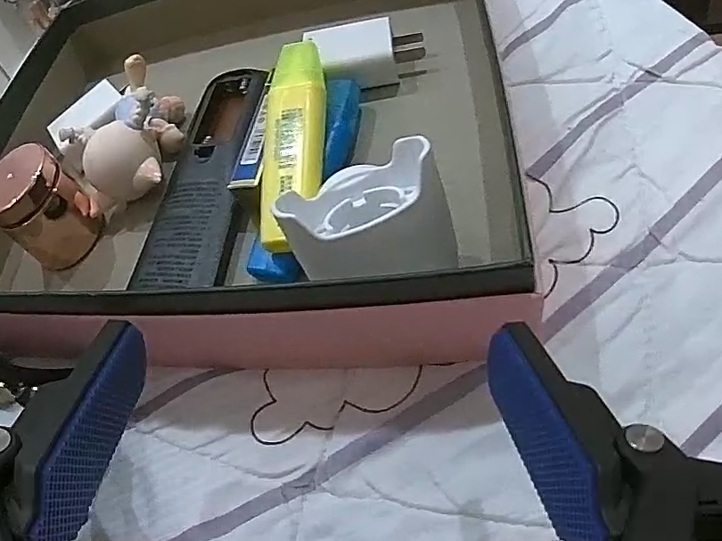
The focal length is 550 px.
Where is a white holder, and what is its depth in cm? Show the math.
Location: (369, 229)
Opposite edges: (288, 244), (447, 198)
Span in the image = sqrt((447 - 288)**2 + (244 - 198)**2) = 166 px
Physical span ~ 5.3 cm
Depth = focal length * physical span / span in the image = 550 * 5.3 / 166 = 17.6 cm
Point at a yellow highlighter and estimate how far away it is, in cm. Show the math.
Location: (293, 131)
Opposite edges: (263, 144), (323, 148)
Span in the image = sqrt((323 - 263)**2 + (148 - 144)**2) = 60 px
Physical span ~ 2.6 cm
Depth = focal length * physical span / span in the image = 550 * 2.6 / 60 = 23.8 cm
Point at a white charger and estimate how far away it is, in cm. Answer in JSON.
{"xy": [369, 51], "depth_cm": 26.4}
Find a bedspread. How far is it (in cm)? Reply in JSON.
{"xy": [636, 202], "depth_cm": 19.1}
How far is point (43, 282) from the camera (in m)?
0.266
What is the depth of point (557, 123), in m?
0.228
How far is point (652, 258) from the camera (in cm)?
17.5
